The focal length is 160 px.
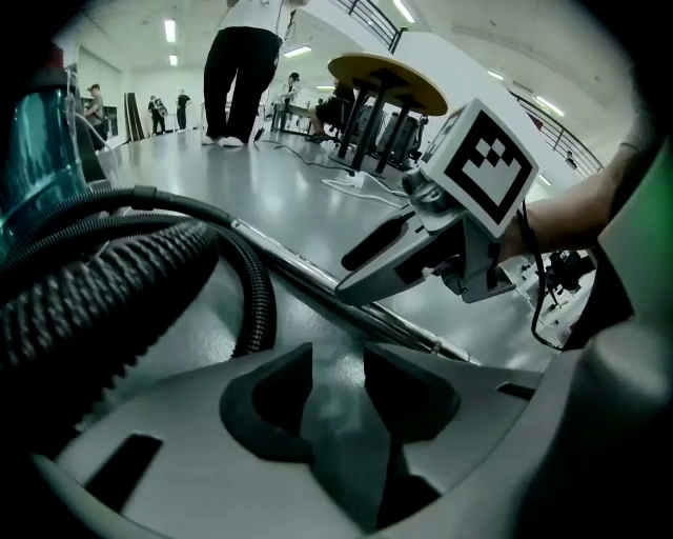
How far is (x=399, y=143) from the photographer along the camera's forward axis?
249.5 centimetres

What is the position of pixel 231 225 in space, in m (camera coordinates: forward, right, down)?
(0.255, -0.190, -0.074)

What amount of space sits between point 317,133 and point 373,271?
2820 millimetres

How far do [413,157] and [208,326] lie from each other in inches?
136.98

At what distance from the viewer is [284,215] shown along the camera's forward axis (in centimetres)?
37.1

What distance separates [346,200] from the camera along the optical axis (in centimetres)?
56.1

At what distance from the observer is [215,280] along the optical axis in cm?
20.0

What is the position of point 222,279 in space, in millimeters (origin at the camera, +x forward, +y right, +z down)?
(205, -168, 20)

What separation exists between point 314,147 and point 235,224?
177.2 cm

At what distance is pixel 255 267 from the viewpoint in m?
0.20

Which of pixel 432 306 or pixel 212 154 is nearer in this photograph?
pixel 432 306

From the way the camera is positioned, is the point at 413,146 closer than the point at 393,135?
No

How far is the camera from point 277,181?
51.4cm

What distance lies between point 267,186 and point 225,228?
297mm

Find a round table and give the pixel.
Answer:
(384, 75)

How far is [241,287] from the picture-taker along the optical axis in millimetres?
207

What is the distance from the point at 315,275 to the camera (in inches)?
9.35
